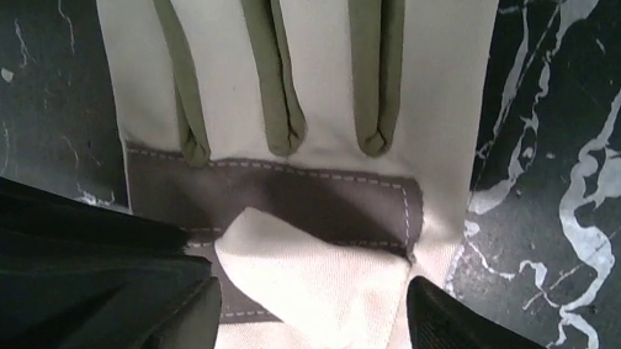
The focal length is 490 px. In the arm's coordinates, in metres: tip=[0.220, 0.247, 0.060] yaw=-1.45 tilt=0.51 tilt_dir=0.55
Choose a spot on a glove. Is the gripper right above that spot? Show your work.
Glove: at (309, 188)
Spot straight below the gripper: (329, 256)
Error right in the image: about -0.011 m
Error up in the image: about 0.019 m
Image right, in the arm's axes = (cos(yaw), sin(yaw)) = (cos(-1.45), sin(-1.45)) = (0.121, -0.993)
Image up, in the arm's axes = (-sin(yaw), cos(yaw)) = (0.993, 0.121)
Move = error right * image right + error up * image up = -0.011 * (0.121, -0.993) + 0.019 * (0.993, 0.121) = (0.018, 0.013) m
Target = tip + move = (0.220, 0.247) + (0.018, 0.013) = (0.238, 0.260) m
Distance to move = sqrt(0.018^2 + 0.013^2) = 0.022 m
Lined up (within 0.02 m)? 0.022 >= 0.02, so no
